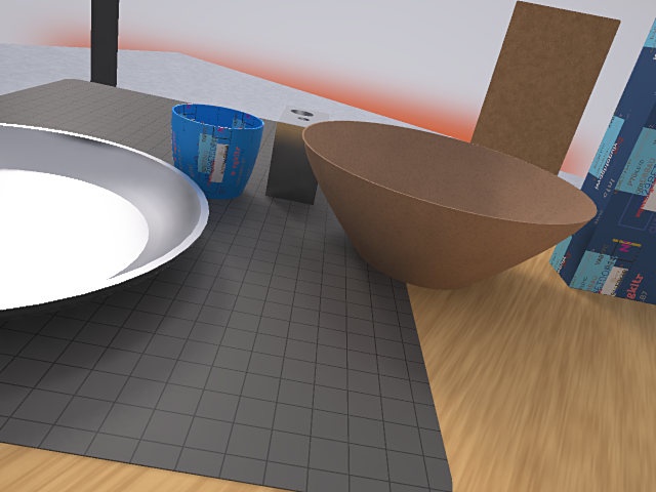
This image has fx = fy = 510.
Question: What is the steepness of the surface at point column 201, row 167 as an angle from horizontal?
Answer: 80 degrees.

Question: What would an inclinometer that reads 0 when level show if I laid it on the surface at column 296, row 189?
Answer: 90 degrees.

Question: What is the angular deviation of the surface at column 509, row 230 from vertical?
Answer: 24 degrees.

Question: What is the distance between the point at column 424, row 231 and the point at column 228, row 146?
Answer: 6.1 in.

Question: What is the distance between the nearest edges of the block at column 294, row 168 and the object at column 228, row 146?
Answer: 0.3 in.

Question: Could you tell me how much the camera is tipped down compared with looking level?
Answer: 25 degrees.

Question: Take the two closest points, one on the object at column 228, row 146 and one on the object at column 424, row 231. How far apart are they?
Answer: 1.6 in.

